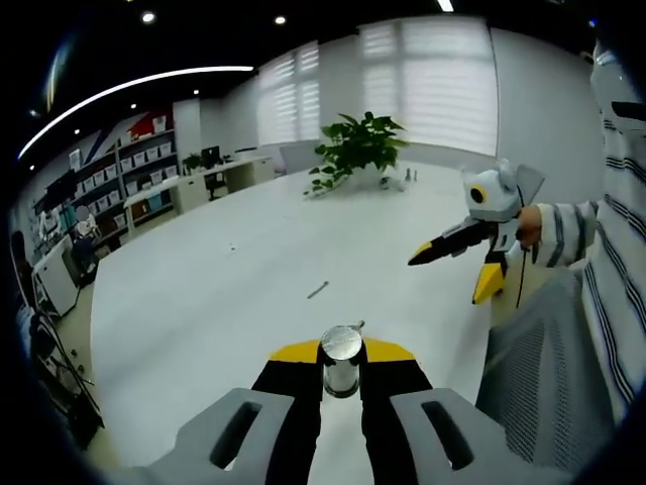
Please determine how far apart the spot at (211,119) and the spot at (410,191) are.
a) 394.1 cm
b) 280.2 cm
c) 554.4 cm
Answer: c
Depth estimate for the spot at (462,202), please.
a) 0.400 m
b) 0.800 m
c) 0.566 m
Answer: b
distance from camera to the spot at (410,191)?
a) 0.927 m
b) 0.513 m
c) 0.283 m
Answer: a
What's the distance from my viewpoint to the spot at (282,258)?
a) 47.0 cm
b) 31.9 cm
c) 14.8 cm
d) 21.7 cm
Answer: a
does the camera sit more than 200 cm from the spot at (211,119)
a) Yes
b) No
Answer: a
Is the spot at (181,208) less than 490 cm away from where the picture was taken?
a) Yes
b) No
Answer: a
